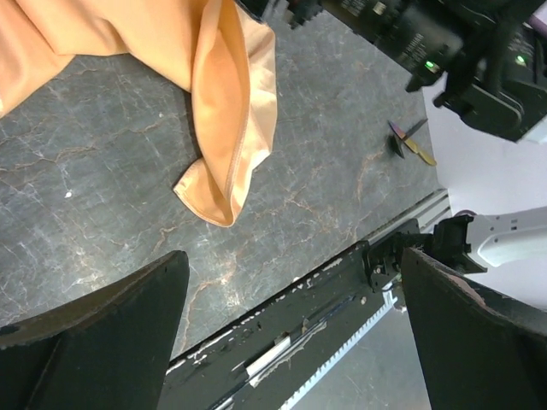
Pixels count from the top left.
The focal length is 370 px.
Query: Find the distance between point (544, 279) and point (546, 52). In cm, please.
Result: 68.2
Query: Point (544, 279) is how far from the camera? In cm, please.
Result: 75.4
Query: What's the 3D distance point (106, 219) to point (541, 86)? In cm, please.
Result: 33.9
Query: Where along the depth axis is point (546, 52), counting from the camera? In cm, please.
Result: 26.1
Query: How much further from the lens than point (106, 219) is point (231, 307)? In cm, please.
Result: 8.1
